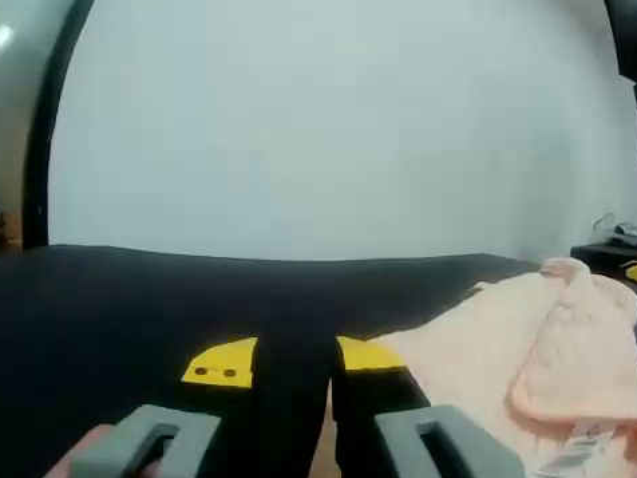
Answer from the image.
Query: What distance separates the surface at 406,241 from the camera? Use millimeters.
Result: 708 mm
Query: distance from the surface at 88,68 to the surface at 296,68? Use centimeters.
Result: 53.2 cm
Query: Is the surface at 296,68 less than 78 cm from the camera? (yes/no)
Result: yes
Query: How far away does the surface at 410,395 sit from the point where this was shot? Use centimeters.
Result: 7.7 cm
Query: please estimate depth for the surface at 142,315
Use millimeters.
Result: 240 mm
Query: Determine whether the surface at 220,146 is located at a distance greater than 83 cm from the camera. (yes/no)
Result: no
